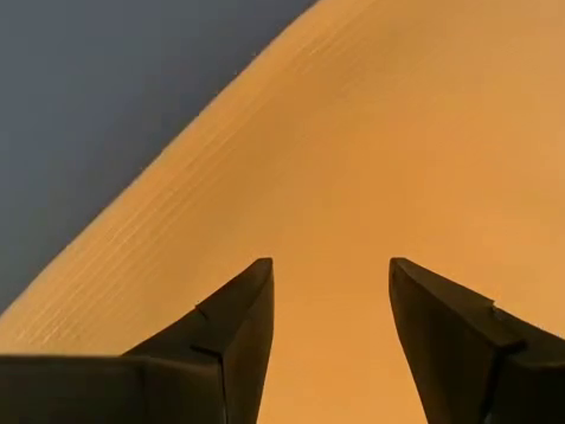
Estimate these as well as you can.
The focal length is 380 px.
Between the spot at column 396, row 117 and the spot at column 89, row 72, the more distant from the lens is the spot at column 396, row 117.
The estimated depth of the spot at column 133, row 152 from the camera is fourteen centimetres.
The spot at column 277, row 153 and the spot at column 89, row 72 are seven centimetres apart.
